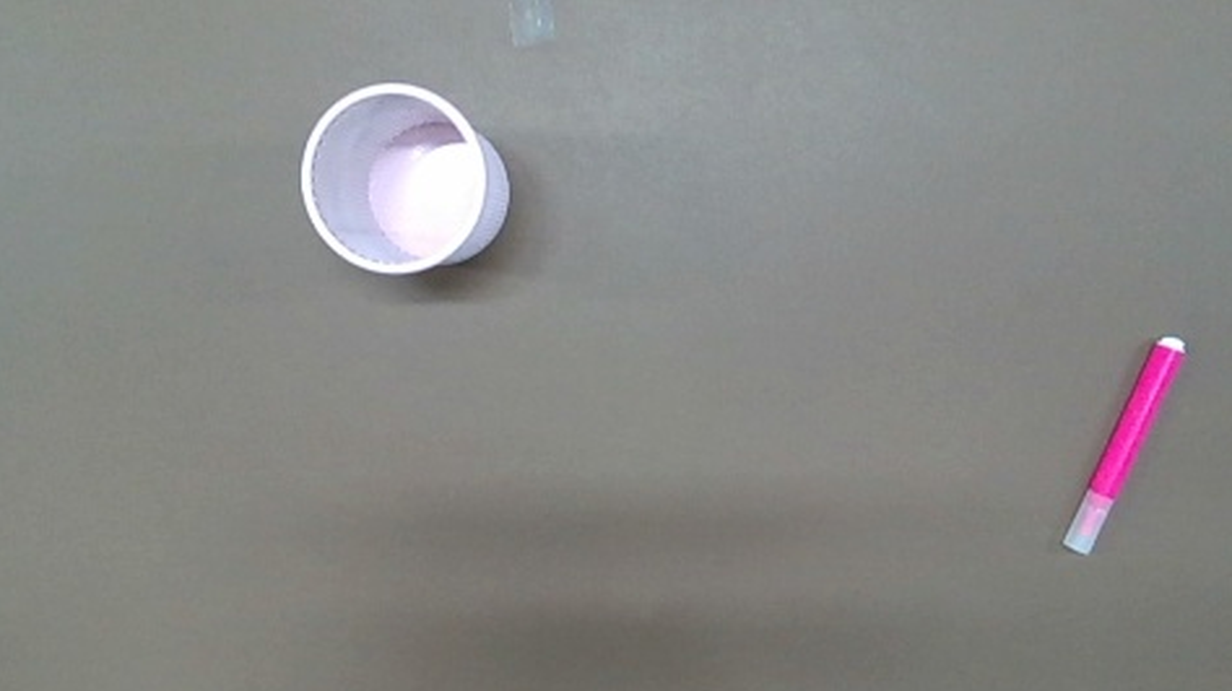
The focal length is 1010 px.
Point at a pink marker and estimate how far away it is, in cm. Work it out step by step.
Position in the image: (1165, 354)
Endpoints: (1076, 548), (1174, 339)
Size in pixels = √((1174 - 1076)² + (548 - 339)²) = 231 px
Physical size ≈ 13.1 cm
Distance = focal length · physical size / size in pixels = 1010 · 13.1 / 231 = 57.3 cm
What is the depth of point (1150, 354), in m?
0.564
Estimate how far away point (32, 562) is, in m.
0.618
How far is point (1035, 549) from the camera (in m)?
0.587
